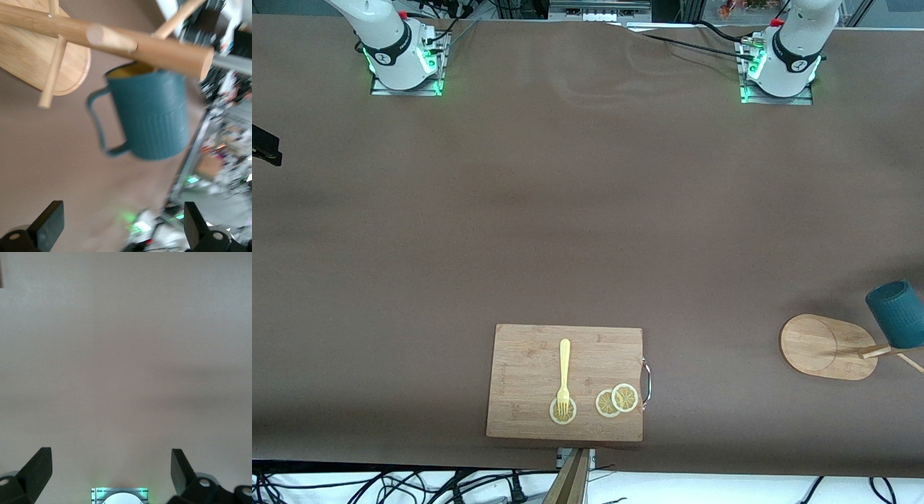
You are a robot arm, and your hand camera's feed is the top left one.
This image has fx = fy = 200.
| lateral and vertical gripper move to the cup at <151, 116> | Right by 2.4 cm; up by 7.1 cm |
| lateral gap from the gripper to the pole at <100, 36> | Left by 1.7 cm |
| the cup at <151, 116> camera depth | 19.7 cm |
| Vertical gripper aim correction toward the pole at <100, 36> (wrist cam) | Up |
